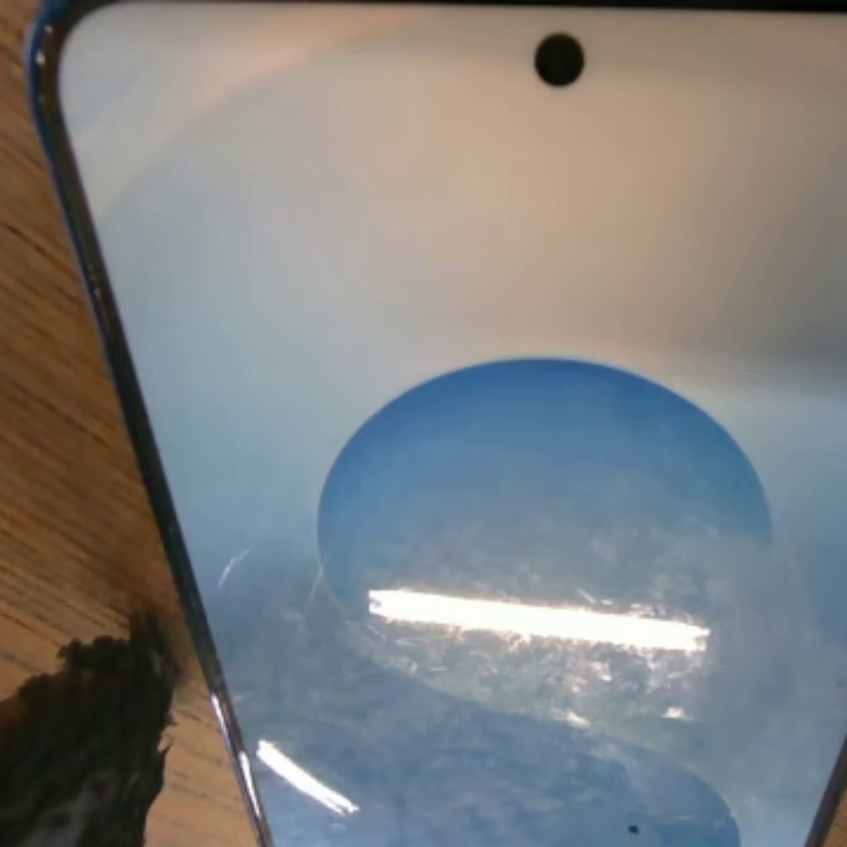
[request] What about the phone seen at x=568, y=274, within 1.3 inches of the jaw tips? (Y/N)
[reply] N
